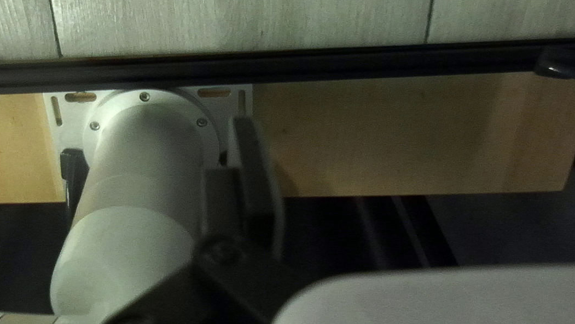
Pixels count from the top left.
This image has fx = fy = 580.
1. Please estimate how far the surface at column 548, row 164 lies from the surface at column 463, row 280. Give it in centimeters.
53.3
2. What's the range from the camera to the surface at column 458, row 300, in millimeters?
84
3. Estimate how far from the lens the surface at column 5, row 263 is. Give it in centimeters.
83.3
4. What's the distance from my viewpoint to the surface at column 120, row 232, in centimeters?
35.7
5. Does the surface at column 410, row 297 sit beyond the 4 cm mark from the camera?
yep
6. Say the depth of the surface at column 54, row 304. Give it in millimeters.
311
